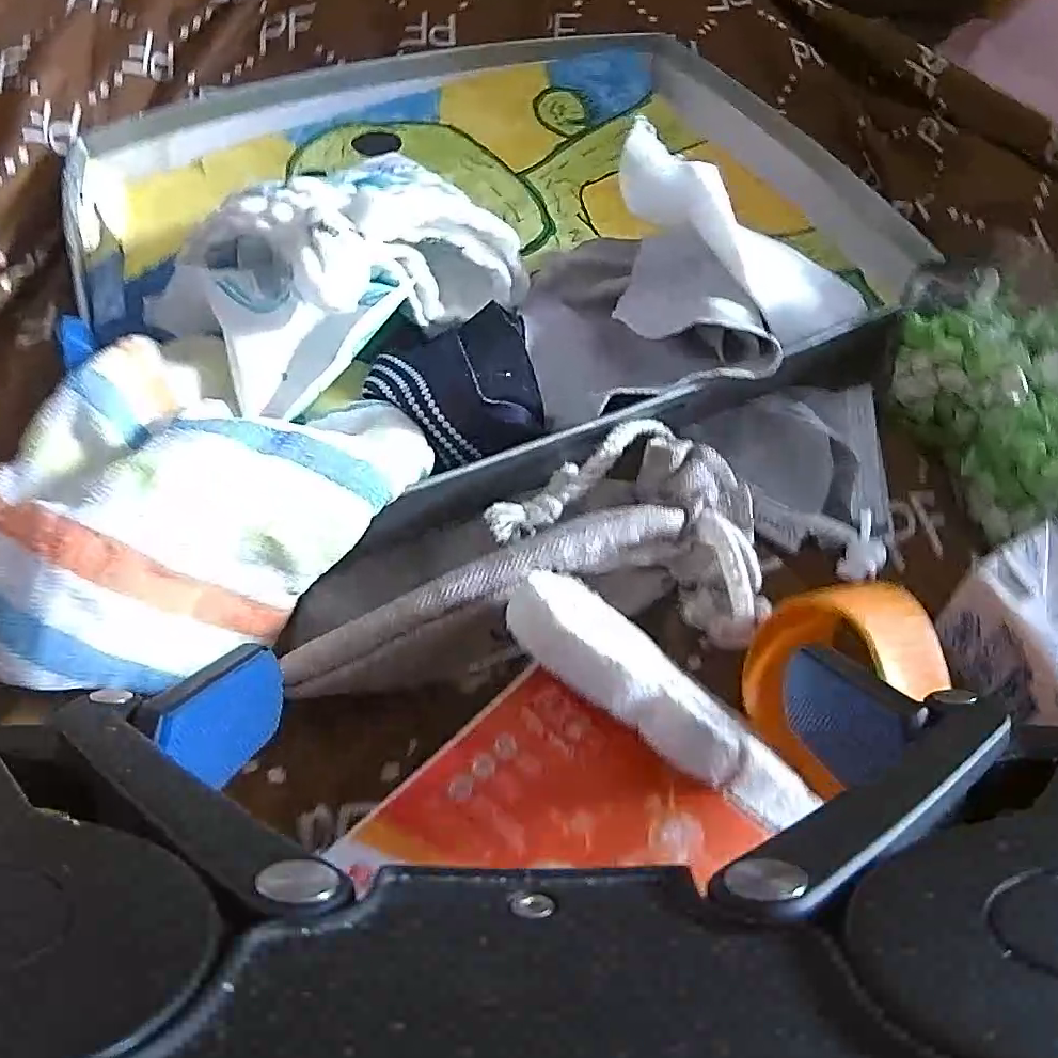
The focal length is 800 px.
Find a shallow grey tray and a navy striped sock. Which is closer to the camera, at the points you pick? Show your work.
Shallow grey tray: pixel (792, 146), depth ≈ 38.7 cm
Navy striped sock: pixel (460, 387), depth ≈ 25.8 cm
Depths: 25.8 < 38.7
Closer to the camera: navy striped sock
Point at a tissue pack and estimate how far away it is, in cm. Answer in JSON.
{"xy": [1047, 632], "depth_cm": 19.4}
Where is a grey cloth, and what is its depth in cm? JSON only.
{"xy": [662, 320], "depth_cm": 27.9}
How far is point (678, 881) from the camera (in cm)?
6.1
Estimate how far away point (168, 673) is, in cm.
17.4
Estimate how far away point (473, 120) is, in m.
0.399
